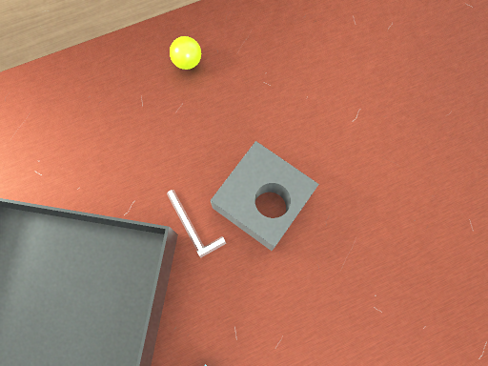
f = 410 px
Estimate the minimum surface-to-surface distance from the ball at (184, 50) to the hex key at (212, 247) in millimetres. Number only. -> 155
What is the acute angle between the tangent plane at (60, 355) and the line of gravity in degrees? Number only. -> 90
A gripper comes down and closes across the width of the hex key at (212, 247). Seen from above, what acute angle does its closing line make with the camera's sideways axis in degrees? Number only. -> 32
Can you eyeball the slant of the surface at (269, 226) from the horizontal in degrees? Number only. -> 0
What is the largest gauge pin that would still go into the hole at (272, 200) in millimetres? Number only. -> 39
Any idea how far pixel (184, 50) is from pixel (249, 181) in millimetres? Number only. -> 184
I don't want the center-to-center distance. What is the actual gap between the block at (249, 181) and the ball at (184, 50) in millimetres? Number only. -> 134
